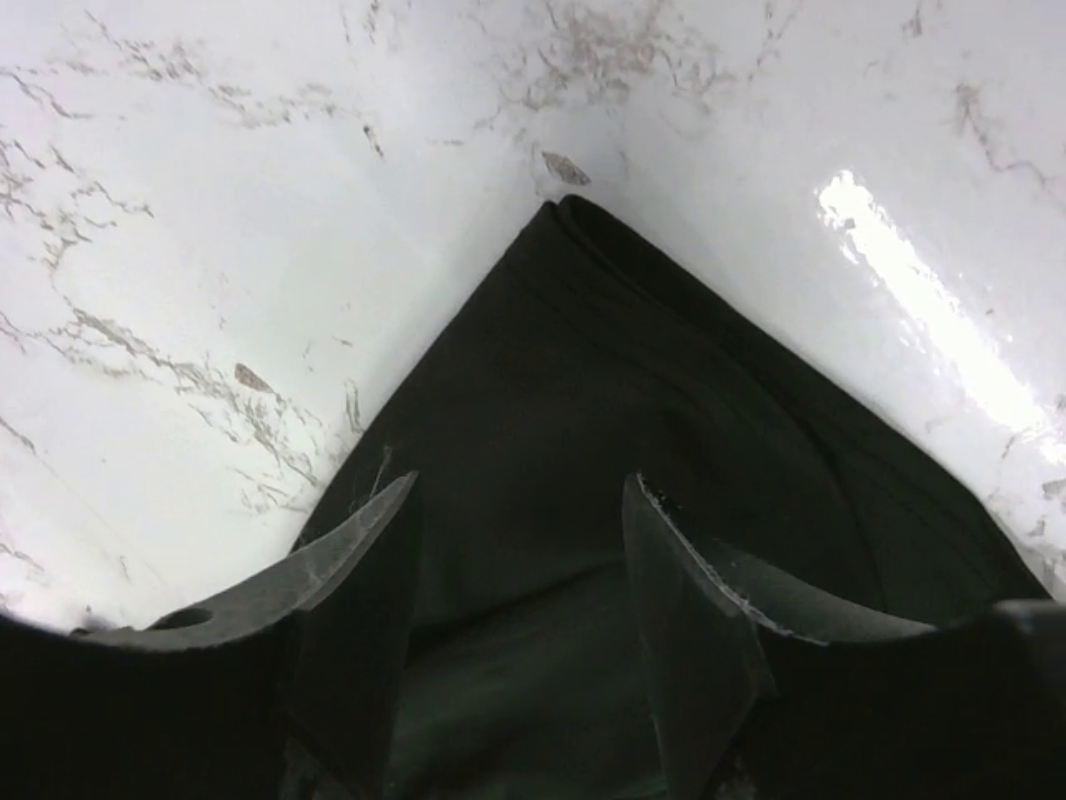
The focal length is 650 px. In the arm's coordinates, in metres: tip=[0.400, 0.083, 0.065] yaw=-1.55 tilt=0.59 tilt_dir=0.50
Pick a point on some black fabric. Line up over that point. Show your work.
Black fabric: pixel (590, 367)
Going straight down, the gripper lands at: (569, 420)
Error right in the image ≈ 0.006 m
Error up in the image ≈ 0.016 m
Image right, in the arm's axes = (cos(yaw), sin(yaw)) = (cos(-1.55), sin(-1.55)) = (0.021, -1.000)
Image up, in the arm's axes = (-sin(yaw), cos(yaw)) = (1.000, 0.021)
Move = error right * image right + error up * image up = 0.006 * (0.021, -1.000) + 0.016 * (1.000, 0.021) = (0.016, -0.006) m
Goal = tip + move = (0.400, 0.083) + (0.016, -0.006) = (0.416, 0.077) m
Length of the move = sqrt(0.016^2 + (-0.006)^2) = 0.017 m
Already lined up (within 0.02 m)? 0.017 < 0.02, so yes
